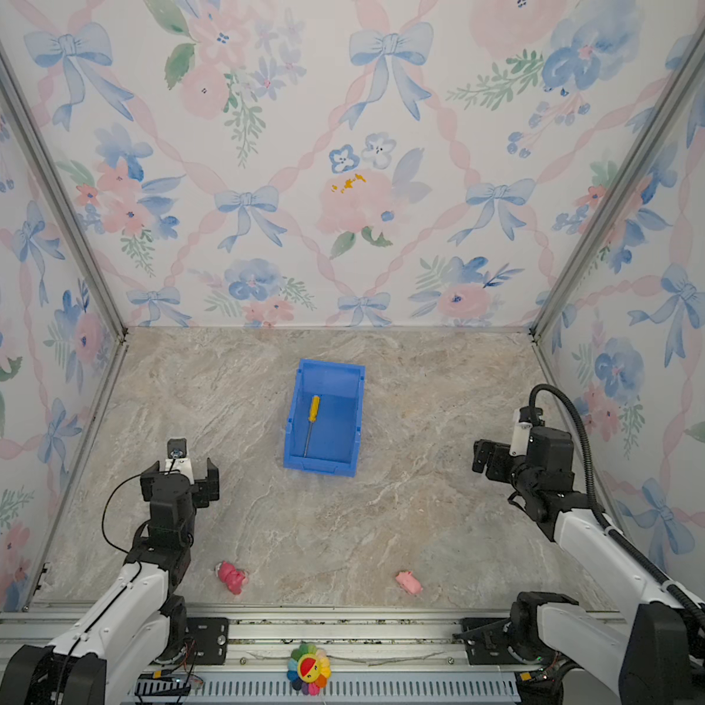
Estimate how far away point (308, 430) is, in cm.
101.2
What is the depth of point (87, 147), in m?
0.880
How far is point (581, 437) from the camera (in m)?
0.604
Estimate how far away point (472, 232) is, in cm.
103.2
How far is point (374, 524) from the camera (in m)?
0.887
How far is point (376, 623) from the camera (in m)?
0.783
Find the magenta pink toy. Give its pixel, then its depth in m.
(235, 580), 0.791 m
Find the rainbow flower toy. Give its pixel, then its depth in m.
(306, 658), 0.730 m
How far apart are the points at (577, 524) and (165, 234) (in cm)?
98.1
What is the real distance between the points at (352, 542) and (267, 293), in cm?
65.6
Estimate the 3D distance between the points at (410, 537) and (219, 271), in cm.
76.6
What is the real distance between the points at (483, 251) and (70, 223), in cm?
96.0
